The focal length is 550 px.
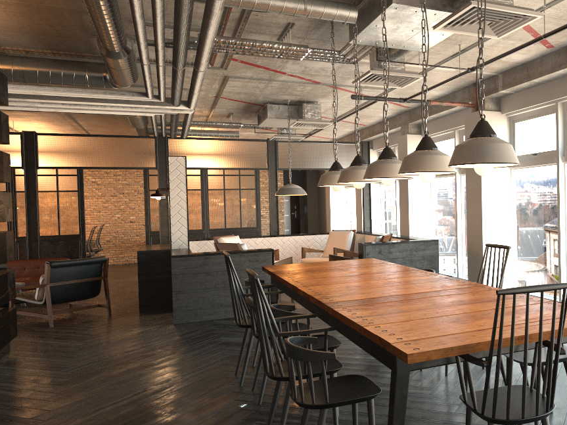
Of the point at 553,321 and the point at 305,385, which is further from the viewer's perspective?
the point at 305,385

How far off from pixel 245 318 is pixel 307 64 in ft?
11.7

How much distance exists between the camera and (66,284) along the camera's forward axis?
7.92 meters

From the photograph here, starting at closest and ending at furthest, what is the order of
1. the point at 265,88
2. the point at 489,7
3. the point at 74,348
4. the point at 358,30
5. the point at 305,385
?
the point at 305,385
the point at 489,7
the point at 358,30
the point at 74,348
the point at 265,88

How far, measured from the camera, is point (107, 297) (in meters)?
8.18

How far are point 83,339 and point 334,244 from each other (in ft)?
15.3

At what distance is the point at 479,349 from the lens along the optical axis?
215 cm

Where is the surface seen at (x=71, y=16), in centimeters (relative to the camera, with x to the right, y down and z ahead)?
(-178, -173, 563)

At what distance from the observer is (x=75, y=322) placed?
7.92 metres

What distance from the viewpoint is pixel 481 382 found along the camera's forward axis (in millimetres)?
3898

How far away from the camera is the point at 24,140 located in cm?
1096

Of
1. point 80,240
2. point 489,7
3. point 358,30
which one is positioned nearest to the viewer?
point 489,7

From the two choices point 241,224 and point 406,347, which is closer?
point 406,347

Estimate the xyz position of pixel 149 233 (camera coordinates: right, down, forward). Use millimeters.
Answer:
(-2530, 424, 12305)

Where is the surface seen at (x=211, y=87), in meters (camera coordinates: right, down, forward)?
(-0.96, -1.78, 8.51)

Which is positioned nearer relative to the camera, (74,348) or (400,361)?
(400,361)

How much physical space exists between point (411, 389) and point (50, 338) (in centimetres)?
452

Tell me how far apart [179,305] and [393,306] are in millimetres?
4539

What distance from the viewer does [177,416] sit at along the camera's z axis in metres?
4.02

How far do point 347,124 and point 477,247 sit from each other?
5.21 meters

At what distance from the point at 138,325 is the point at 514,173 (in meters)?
5.23

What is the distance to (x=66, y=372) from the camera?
5.46 meters

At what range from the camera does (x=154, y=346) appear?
6.15 m
